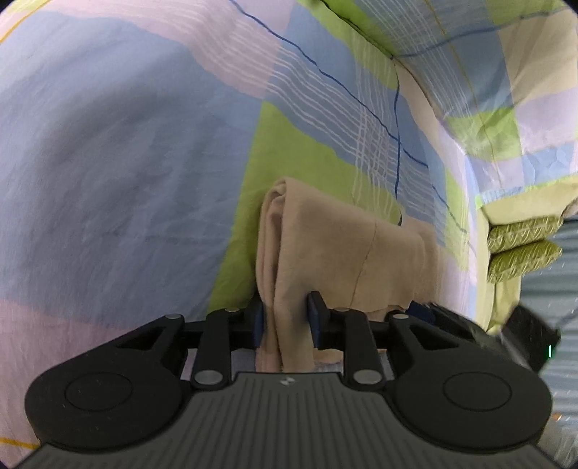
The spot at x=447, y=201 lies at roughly thirty-five centimetres from the camera.
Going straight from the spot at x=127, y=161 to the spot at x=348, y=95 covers eighteen centimetres.
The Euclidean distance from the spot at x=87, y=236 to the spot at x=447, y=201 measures forty-one centimetres.
